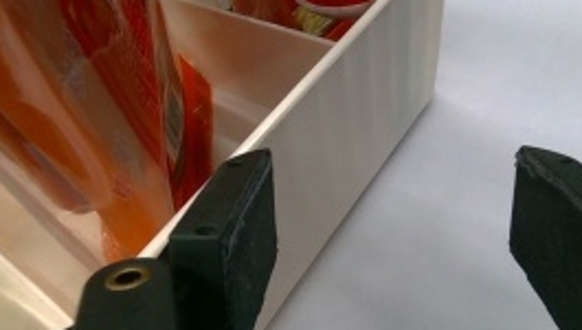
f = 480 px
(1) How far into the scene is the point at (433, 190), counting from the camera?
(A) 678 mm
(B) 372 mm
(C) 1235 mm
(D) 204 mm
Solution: D
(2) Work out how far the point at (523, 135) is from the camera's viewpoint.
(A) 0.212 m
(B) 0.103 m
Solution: A
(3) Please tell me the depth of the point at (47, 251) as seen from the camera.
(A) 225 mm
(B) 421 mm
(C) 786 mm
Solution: A
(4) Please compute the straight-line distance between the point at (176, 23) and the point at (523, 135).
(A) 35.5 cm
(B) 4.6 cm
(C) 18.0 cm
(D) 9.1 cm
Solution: C
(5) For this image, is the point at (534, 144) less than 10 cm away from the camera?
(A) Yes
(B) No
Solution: B
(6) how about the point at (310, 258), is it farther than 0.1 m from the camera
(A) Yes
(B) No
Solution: A
